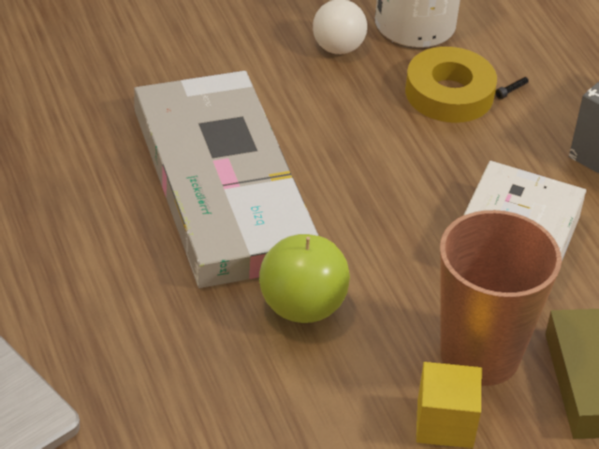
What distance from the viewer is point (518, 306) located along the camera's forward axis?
1059mm

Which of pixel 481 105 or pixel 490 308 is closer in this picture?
pixel 490 308

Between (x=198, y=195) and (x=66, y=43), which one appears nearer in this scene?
(x=198, y=195)

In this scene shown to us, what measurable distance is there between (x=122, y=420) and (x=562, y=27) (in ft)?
1.773

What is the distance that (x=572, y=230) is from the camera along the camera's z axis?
1.219 meters

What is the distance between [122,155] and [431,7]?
275 mm

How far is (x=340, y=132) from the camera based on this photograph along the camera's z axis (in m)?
1.297

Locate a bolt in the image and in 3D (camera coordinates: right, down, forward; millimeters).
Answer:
(510, 88), at (165, -106, 1336)

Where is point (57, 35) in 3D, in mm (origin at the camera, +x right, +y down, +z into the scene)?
(-192, -151, 1360)

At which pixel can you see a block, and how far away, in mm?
(448, 405), 1064 mm

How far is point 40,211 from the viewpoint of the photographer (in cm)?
121.7

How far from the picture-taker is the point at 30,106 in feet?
4.256

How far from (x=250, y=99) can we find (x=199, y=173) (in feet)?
0.296

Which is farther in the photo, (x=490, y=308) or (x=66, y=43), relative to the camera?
(x=66, y=43)

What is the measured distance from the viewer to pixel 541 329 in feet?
3.820

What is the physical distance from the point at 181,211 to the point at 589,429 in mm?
317

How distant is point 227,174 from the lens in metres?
1.221

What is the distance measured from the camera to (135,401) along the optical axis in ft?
3.605

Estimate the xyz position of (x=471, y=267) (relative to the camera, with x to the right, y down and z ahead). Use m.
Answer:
(0.113, 0.028, 1.125)
